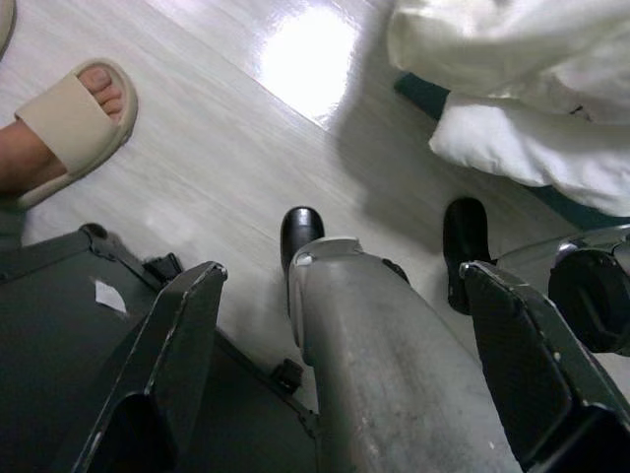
distance from camera to the beige sandal at pixel (65,123)?
A. 52.1 centimeters B. 76.5 centimeters
=> A
What is the depth value of point (304,168)?
A. 61.2 centimeters B. 18.1 centimeters C. 33.3 centimeters D. 112.6 centimeters
=> A
I want to know how far point (203,152) is from the camera.
A. 59.4 centimeters B. 123.0 centimeters
=> A
Next: depth of point (128,104) minus depth of point (134,388).
A. 48.0 centimeters B. 30.0 centimeters
=> A
What distance separates point (304,168) from point (134,388)?
A. 56.1 centimeters B. 38.8 centimeters
=> A
What's the length of the vector from point (47,56) to point (541,323)?
A. 68.6 centimeters B. 32.7 centimeters
=> A
Could you estimate how far point (541,323) is from the camera?
A. 25.2 centimeters B. 7.8 centimeters C. 4.4 centimeters D. 14.0 centimeters
=> B
Verify: point (47,56) has smaller depth from the camera than point (507,144).
A. Yes B. No
=> B
